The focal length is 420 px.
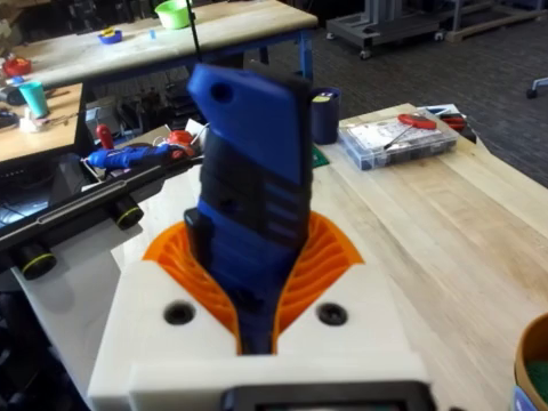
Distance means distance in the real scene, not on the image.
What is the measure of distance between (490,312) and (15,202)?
137.2 centimetres

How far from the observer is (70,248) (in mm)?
255

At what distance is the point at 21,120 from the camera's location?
1377 millimetres

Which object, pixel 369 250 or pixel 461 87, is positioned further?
pixel 461 87

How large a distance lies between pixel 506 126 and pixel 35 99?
2234mm

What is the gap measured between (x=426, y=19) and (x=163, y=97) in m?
2.22

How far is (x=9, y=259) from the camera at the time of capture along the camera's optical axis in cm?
23.3

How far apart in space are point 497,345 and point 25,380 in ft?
1.57

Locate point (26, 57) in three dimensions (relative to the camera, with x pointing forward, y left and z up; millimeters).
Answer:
(2104, 1304, 782)

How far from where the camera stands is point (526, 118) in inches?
91.22

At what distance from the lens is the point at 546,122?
226.4cm

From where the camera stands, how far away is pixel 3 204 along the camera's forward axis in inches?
51.63

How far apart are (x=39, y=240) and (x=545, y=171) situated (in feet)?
7.13

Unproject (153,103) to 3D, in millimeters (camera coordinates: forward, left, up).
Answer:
(2774, 818, 695)

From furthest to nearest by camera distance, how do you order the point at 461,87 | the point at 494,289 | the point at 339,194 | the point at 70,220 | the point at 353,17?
the point at 353,17
the point at 461,87
the point at 339,194
the point at 494,289
the point at 70,220

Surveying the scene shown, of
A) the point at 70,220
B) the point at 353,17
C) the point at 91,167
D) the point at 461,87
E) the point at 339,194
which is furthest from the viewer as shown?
the point at 353,17

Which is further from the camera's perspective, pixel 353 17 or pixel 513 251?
pixel 353 17

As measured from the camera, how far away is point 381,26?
3.45 metres

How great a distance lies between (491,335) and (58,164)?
1478 millimetres

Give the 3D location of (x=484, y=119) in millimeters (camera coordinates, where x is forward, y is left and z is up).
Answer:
(2354, -1141, 471)

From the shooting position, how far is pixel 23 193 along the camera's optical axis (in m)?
1.36

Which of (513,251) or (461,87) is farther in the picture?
(461,87)

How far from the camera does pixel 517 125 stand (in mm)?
2274
